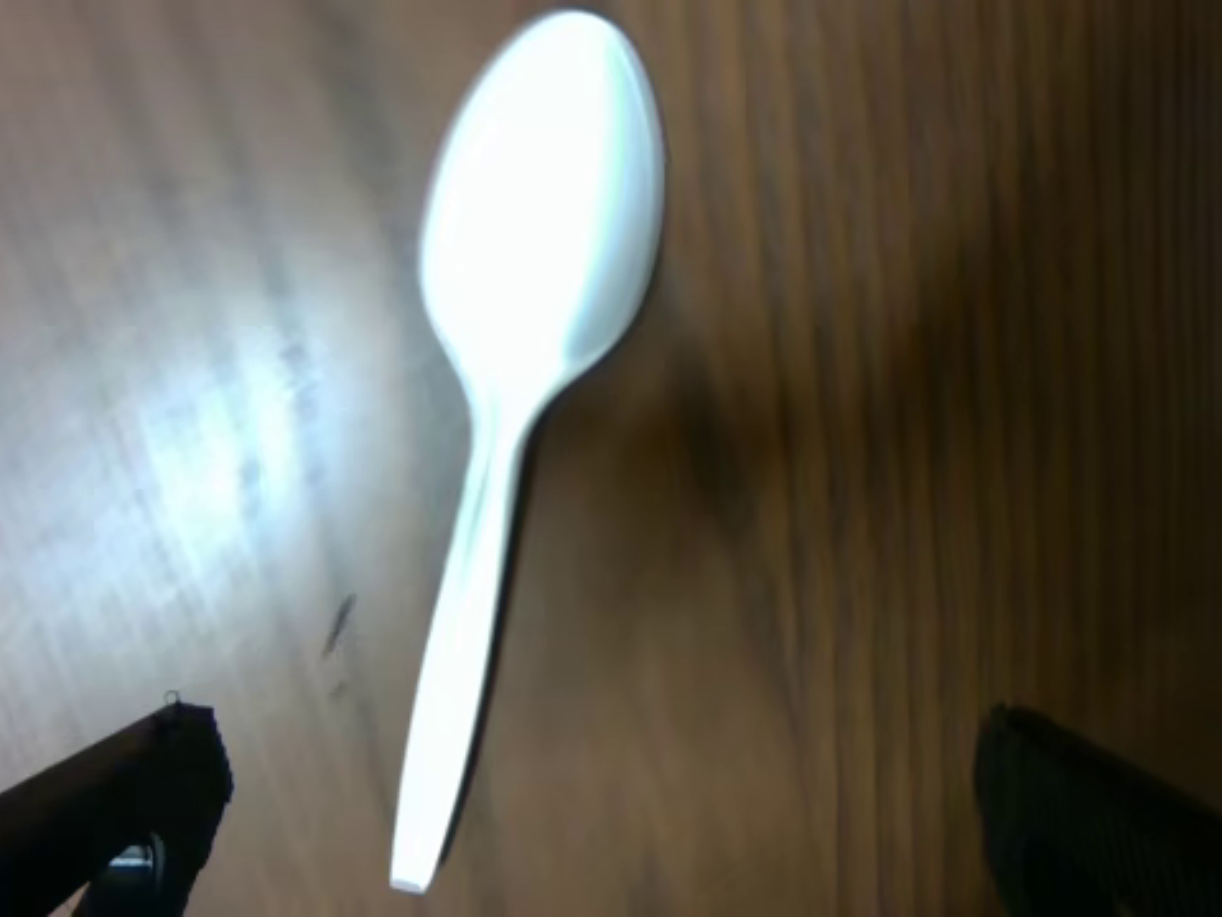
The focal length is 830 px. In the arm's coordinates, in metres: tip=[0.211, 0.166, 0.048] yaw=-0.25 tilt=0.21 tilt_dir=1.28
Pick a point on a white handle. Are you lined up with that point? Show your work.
White handle: pixel (472, 574)
Going straight down, the gripper lands at: (581, 559)
Error right in the image ≈ -0.020 m
Error up in the image ≈ -0.002 m
Image right, in the arm's axes = (cos(yaw), sin(yaw)) = (cos(-0.25), sin(-0.25)) = (0.969, -0.247)
Image up, in the arm's axes = (-sin(yaw), cos(yaw)) = (0.247, 0.969)
Move = error right × image right + error up × image up = -0.020 × (0.969, -0.247) + (-0.002) × (0.247, 0.969) = (-0.020, 0.003) m
Goal = tip + move = (0.211, 0.166) + (-0.020, 0.003) = (0.191, 0.169) m
Length of the move = √((-0.020)² + 0.003²) = 0.02022 m
Lined up (within 0.02 m)? 0.02022 ≥ 0.02, so no
